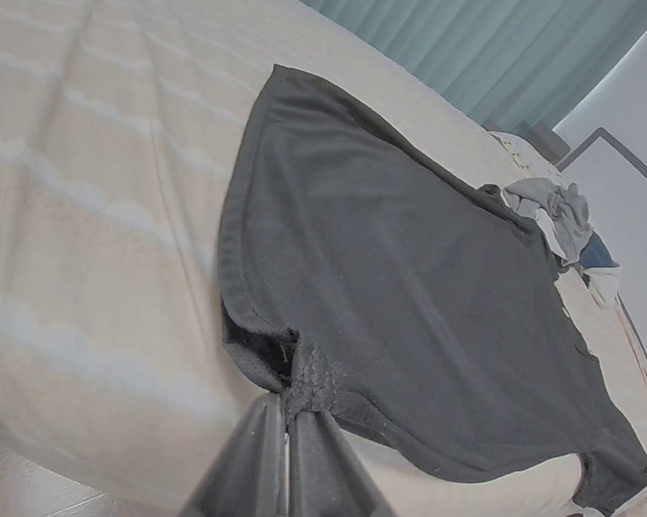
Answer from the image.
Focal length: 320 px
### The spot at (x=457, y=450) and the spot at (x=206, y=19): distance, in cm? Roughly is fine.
57

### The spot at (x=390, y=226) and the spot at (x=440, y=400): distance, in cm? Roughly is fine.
14

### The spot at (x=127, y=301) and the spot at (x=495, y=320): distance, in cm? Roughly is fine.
31

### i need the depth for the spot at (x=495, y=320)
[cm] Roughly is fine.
30

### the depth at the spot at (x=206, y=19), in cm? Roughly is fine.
37

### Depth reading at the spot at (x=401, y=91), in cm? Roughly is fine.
76

